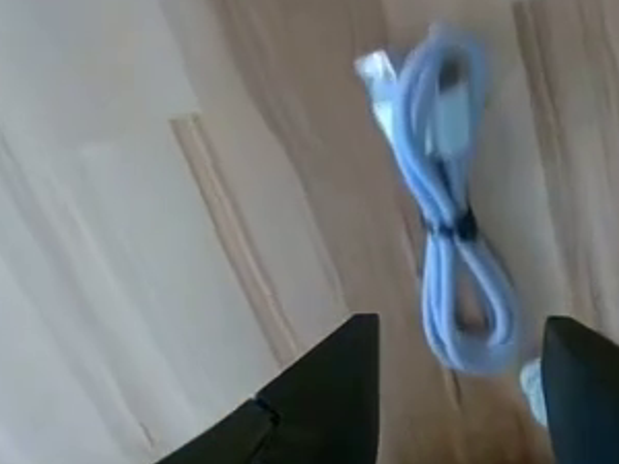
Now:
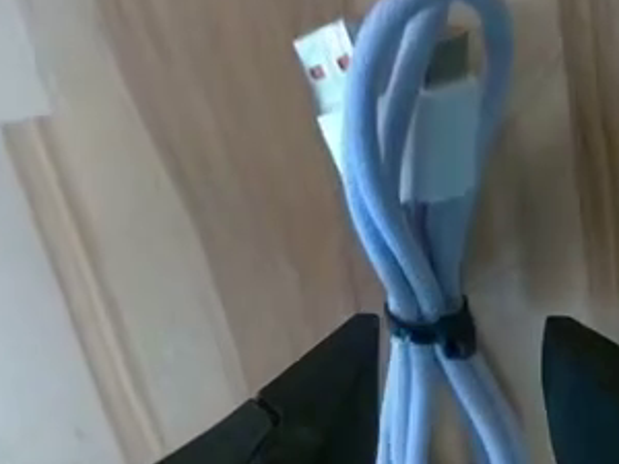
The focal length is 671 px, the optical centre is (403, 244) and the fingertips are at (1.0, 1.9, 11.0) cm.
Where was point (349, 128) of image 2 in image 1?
[397, 128]
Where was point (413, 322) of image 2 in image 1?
[439, 226]
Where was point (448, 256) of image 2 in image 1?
[458, 185]
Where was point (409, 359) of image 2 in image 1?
[439, 247]
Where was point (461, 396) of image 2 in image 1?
[472, 266]
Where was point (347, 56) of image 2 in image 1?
[389, 74]
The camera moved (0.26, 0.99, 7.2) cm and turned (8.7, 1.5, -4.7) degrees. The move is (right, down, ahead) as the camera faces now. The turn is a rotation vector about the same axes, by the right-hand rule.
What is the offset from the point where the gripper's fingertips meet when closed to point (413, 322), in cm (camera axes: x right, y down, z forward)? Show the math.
Same point in image 1: (439, 226)
Lens distortion: small
Corrected for the turn = (439, 226) rotated by (-8.7, -1.5, 4.7) degrees = (419, 331)
Shift in y = 331 - 322 = 9 px, too small to triangulate
Depth ≈ 11.0 cm
Right of the camera = (x - centre x) · depth / focal length = (413 - 403) · 11.0 / 671 = 0.2 cm
Down from the camera = (y - centre y) · depth / focal length = (322 - 244) · 11.0 / 671 = 1.3 cm
From the fingertips = (right, down, depth) - fingertips = (0.2, 1.3, 11.0) - (1.0, 1.9, 11.0) = (-0.8, -0.6, 0.0) cm
Would the fingertips close on that exact spot? yes
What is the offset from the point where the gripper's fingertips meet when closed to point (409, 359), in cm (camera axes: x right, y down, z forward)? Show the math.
Same point in image 1: (439, 247)
Lens distortion: small
Corrected for the turn = (439, 247) rotated by (-8.7, -1.5, 4.7) degrees = (417, 352)
Shift in x = 417 - 409 = 8 px, too small to triangulate
Depth ≈ 11.4 cm
Right of the camera = (x - centre x) · depth / focal length = (409 - 403) · 11.4 / 671 = 0.1 cm
Down from the camera = (y - centre y) · depth / focal length = (359 - 244) · 11.4 / 671 = 2.0 cm
From the fingertips = (right, down, depth) - fingertips = (0.1, 2.0, 11.4) - (1.0, 1.9, 11.0) = (-0.9, 0.1, 0.4) cm
Would the fingertips close on that exact spot? yes
